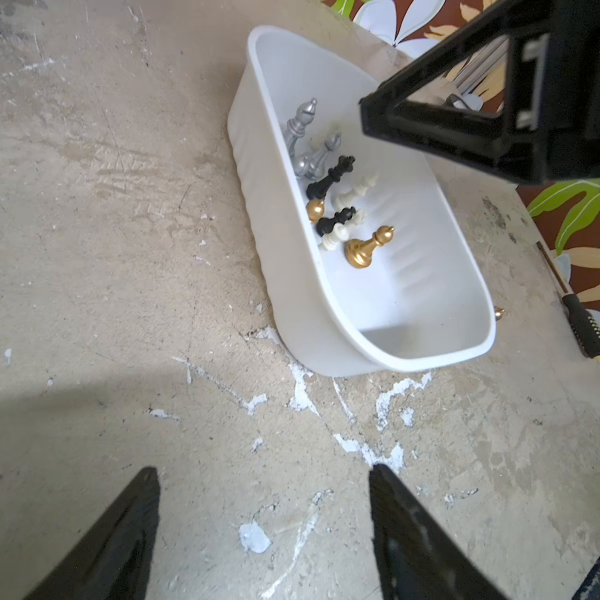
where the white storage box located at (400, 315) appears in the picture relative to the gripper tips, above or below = Above
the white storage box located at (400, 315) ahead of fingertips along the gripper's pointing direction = 18.7 cm
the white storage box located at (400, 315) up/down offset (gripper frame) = Down by 5.7 cm
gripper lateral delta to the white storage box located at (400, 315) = Right by 11.3 cm
